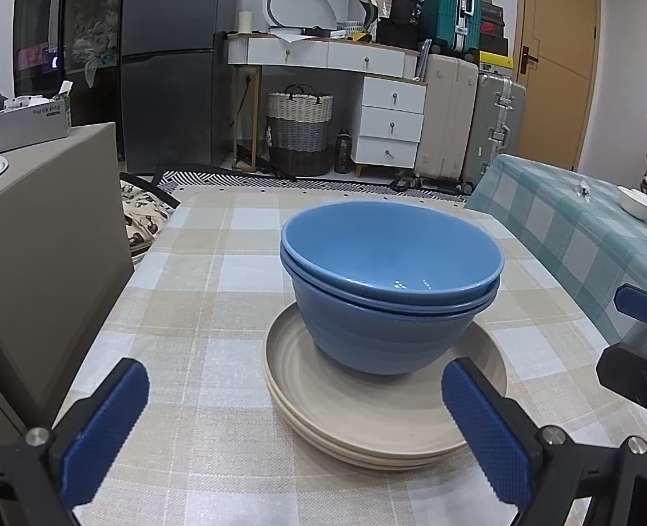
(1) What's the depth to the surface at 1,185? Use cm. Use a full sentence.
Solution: The surface at 1,185 has a depth from the camera of 25.3 centimeters.
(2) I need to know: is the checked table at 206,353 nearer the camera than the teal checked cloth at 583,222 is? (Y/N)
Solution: Y.
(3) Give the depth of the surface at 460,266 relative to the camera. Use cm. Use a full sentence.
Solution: The surface at 460,266 appears at a camera distance of 28.2 centimeters.
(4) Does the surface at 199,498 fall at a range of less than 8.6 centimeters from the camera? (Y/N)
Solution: N.
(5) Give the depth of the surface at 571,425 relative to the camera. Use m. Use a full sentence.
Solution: Along the camera's viewing axis, the surface at 571,425 is 0.242 meters out.
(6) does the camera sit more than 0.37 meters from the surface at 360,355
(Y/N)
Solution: N.
